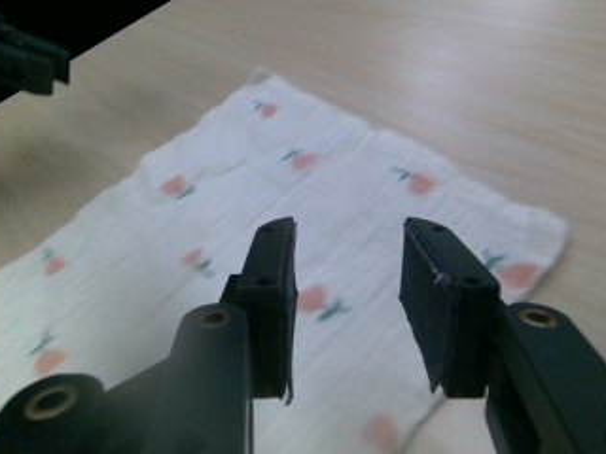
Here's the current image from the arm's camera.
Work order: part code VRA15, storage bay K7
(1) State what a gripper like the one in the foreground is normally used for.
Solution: It is normally used for grasping and moving objects.
(2) Estimate the true distance between point 343,241 and the cloth at pixel 226,199. (in m)
Solution: 0.092 m
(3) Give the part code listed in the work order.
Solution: VRA15
(4) How far into the scene is the cloth at pixel 226,199, counting from the camera in m?
Solution: 0.279 m
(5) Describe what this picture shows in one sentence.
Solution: A white cloth printed with small pinkish-red fruit and green leaves lies on a light wood-grain surface, with a dark two-fingered gripper in the foreground.
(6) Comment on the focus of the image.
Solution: The image is somewhat soft and blurry.
